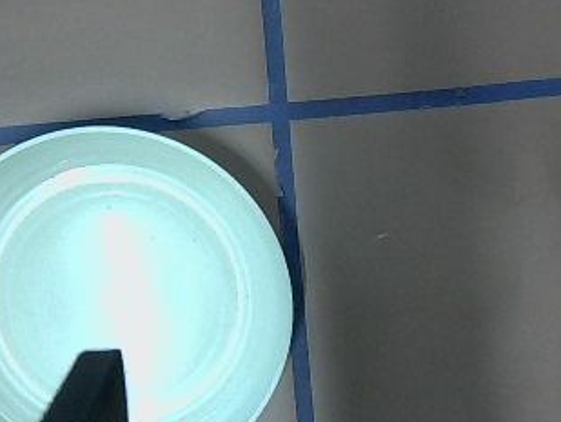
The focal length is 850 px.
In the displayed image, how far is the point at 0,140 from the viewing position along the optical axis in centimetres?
46.9

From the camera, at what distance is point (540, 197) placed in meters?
0.47

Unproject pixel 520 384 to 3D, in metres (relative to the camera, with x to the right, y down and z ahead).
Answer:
(0.137, 0.099, 0.485)

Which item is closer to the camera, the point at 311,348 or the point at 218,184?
the point at 218,184

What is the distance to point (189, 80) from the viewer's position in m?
0.46

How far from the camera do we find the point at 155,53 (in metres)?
0.46

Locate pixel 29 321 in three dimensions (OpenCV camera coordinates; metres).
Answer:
(-0.138, 0.060, 0.479)

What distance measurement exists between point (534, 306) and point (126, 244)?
0.23 m

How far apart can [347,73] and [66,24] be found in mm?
154

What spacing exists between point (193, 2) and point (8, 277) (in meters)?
0.18

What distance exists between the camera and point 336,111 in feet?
1.51

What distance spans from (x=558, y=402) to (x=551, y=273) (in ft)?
0.25

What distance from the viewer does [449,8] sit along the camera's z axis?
1.476 ft

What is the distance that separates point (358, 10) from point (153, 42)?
4.41 inches

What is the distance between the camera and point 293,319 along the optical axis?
0.48 meters

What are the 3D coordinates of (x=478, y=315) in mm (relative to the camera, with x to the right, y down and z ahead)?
(112, 59, 479)

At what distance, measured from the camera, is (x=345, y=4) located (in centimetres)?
45.1

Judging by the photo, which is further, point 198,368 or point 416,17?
point 198,368

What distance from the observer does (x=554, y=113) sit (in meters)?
0.46

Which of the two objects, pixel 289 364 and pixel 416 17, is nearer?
pixel 416 17

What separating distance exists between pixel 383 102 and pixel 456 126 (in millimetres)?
42
